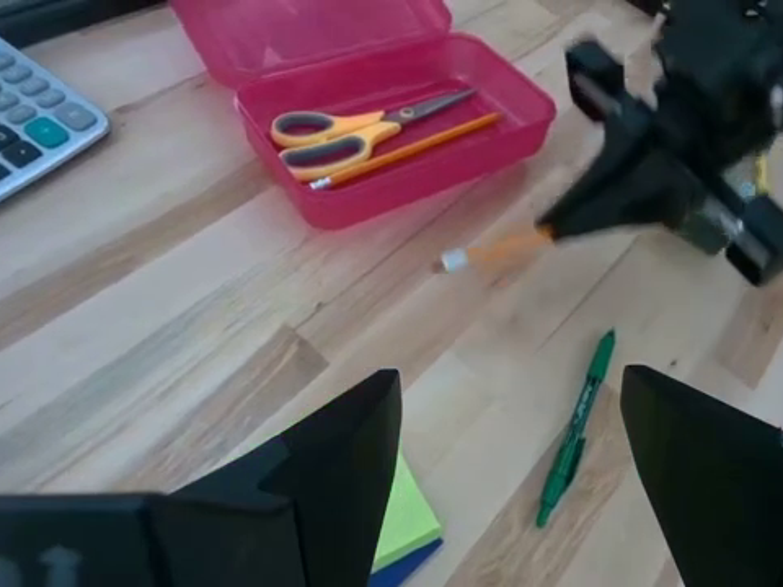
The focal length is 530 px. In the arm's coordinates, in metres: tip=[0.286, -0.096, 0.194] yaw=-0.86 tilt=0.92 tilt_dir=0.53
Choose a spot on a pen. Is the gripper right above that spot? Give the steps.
Pen: at (565, 465)
Where the gripper would land: (395, 529)
Offset right in the picture ≈ 0.102 m
Offset up in the picture ≈ 0.042 m
Picture right, in the arm's axes = (cos(yaw), sin(yaw)) = (cos(-0.86), sin(-0.86)) = (0.652, -0.758)
Picture up, in the arm's axes = (-sin(yaw), cos(yaw)) = (0.758, 0.652)
Move = offset right × picture right + offset up × picture up = 0.102 × (0.652, -0.758) + 0.042 × (0.758, 0.652) = (0.098, -0.050) m
New position = tip + move = (0.286, -0.096) + (0.098, -0.050) = (0.384, -0.146) m
Length of the move = √(0.098² + (-0.050)²) = 0.110 m
Lined up (within 0.02 m)? 0.110 ≥ 0.02, so no
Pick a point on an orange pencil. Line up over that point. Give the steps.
Orange pencil: at (490, 119)
Where the gripper would land: (395, 529)
Offset right in the picture ≈ 0.061 m
Offset up in the picture ≈ 0.333 m
Picture right, in the arm's axes = (cos(yaw), sin(yaw)) = (cos(-0.86), sin(-0.86)) = (0.652, -0.758)
Picture up, in the arm's axes = (-sin(yaw), cos(yaw)) = (0.758, 0.652)
Move = offset right × picture right + offset up × picture up = 0.061 × (0.652, -0.758) + 0.333 × (0.758, 0.652) = (0.292, 0.171) m
New position = tip + move = (0.286, -0.096) + (0.292, 0.171) = (0.578, 0.075) m
Length of the move = √(0.292² + 0.171²) = 0.338 m
Already lined up (within 0.02 m)? 0.338 ≥ 0.02, so no
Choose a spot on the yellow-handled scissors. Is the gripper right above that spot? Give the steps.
Yellow-handled scissors: at (336, 136)
Where the gripper would land: (395, 529)
Offset right in the picture ≈ -0.064 m
Offset up in the picture ≈ 0.284 m
Picture right, in the arm's axes = (cos(yaw), sin(yaw)) = (cos(-0.86), sin(-0.86)) = (0.652, -0.758)
Picture up, in the arm's axes = (-sin(yaw), cos(yaw)) = (0.758, 0.652)
Move = offset right × picture right + offset up × picture up = -0.064 × (0.652, -0.758) + 0.284 × (0.758, 0.652) = (0.174, 0.234) m
New position = tip + move = (0.286, -0.096) + (0.174, 0.234) = (0.460, 0.138) m
Length of the move = √(0.174² + 0.234²) = 0.292 m
Lined up (within 0.02 m)? 0.292 ≥ 0.02, so no
